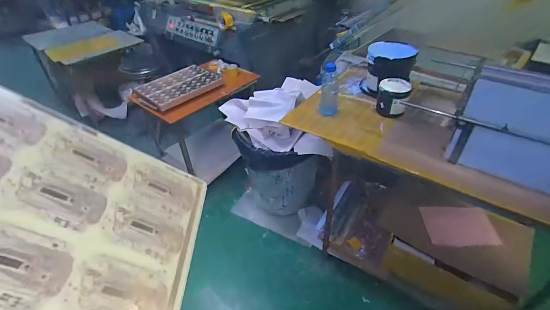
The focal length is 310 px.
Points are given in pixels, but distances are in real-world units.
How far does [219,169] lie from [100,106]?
1.315m

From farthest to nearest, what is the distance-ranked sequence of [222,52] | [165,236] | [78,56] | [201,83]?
[78,56]
[222,52]
[201,83]
[165,236]

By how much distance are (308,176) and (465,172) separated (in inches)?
34.28

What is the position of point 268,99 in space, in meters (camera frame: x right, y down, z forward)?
(-0.035, -0.292, 1.619)

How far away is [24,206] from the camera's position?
0.833 ft

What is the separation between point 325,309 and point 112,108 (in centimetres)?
224.3

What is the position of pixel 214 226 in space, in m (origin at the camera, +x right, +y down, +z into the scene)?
(-0.367, 0.429, 1.867)

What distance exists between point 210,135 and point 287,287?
1.025 m

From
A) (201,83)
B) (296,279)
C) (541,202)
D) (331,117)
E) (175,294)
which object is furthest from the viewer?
(201,83)

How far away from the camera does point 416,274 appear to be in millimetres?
1281

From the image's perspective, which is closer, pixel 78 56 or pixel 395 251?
pixel 395 251

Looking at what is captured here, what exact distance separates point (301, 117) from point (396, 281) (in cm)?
85.2

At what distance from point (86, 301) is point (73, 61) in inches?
99.55

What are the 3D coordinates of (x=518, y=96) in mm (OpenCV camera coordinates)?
(627, -150, 793)

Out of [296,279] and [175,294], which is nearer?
[175,294]

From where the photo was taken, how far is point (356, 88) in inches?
54.36

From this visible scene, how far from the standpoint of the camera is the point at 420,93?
137.9cm

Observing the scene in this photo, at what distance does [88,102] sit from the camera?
244.2 centimetres

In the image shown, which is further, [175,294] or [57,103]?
[57,103]

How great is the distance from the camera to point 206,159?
1.979m

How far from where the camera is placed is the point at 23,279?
223 mm

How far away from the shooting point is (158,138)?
2.239 m

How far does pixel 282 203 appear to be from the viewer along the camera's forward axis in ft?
5.827
